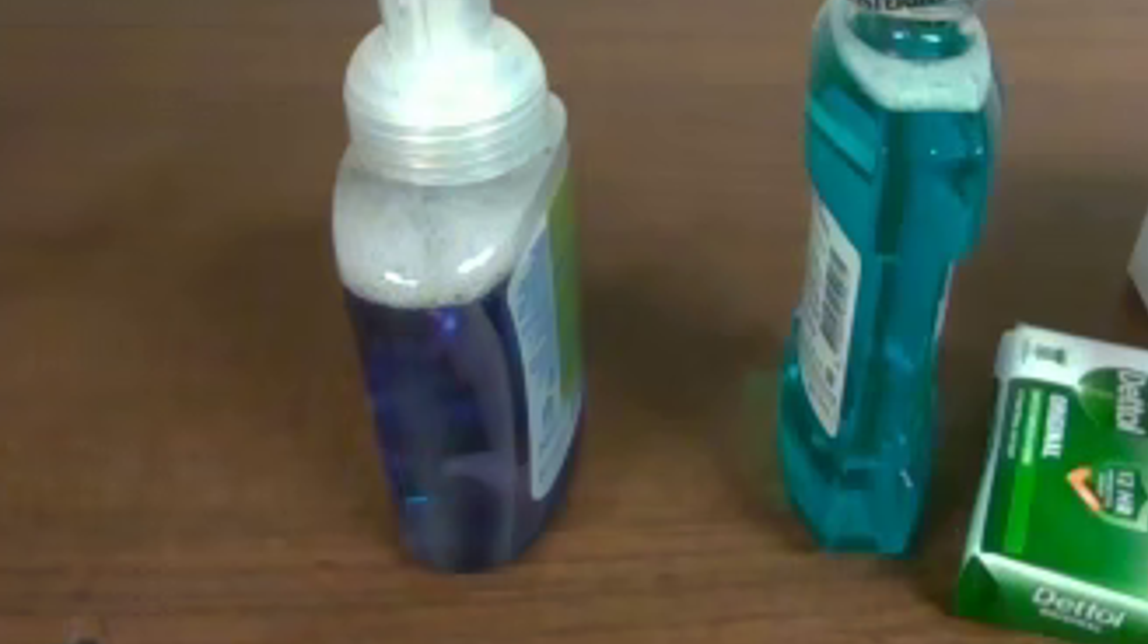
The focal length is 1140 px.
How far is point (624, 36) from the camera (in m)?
0.513
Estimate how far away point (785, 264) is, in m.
0.386
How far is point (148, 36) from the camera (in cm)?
50.9
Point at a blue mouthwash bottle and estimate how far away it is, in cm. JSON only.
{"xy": [901, 124], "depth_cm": 22.3}
